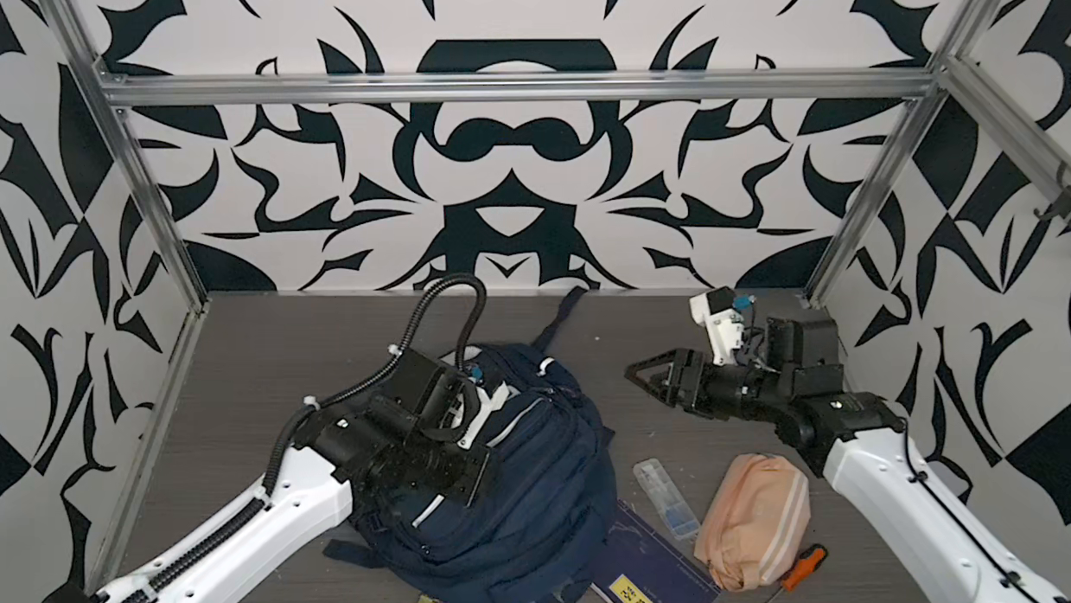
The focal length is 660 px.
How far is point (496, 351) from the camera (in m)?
1.07
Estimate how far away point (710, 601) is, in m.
0.86
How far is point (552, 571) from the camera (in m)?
0.71
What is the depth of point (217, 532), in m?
0.46
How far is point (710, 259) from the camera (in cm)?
123.8
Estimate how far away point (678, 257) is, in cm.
124.1
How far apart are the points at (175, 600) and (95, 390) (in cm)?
66.4
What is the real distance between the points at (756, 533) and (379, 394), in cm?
59.9
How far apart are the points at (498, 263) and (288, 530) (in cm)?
83.9
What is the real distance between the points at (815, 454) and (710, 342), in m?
0.18
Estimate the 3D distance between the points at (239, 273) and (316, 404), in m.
0.76
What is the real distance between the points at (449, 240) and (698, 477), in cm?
59.1
